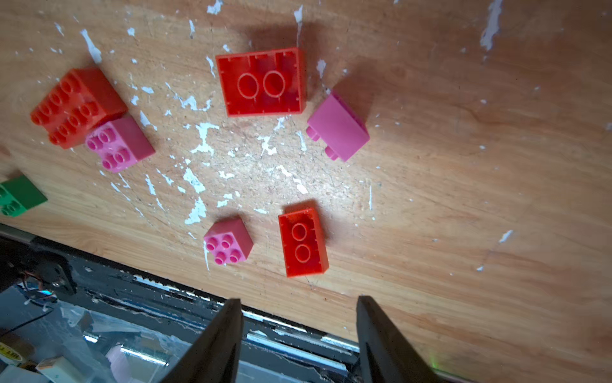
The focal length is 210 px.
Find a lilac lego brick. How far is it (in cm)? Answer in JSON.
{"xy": [120, 142], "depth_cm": 16.5}
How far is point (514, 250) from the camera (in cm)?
16.8
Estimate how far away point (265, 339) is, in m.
0.29
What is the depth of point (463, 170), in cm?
14.8
